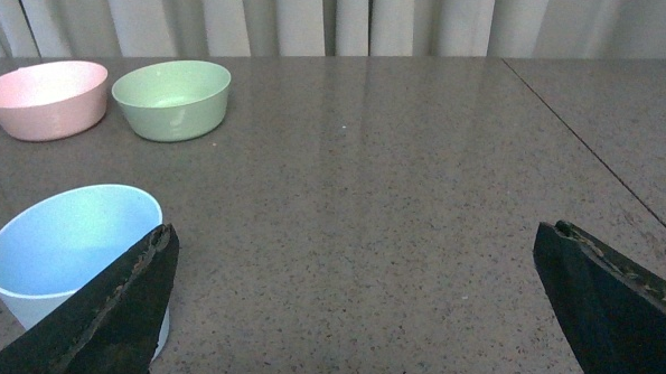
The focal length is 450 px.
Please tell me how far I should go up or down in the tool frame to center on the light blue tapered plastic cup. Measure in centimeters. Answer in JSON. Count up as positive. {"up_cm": -9.7}
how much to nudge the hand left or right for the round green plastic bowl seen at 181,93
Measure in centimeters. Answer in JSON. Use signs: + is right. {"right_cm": -15.3}
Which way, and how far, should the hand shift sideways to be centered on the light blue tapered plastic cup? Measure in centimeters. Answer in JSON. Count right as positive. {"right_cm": -13.8}
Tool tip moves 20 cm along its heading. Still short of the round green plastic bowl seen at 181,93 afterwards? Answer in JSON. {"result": true}
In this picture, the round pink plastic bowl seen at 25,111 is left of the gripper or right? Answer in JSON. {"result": "left"}
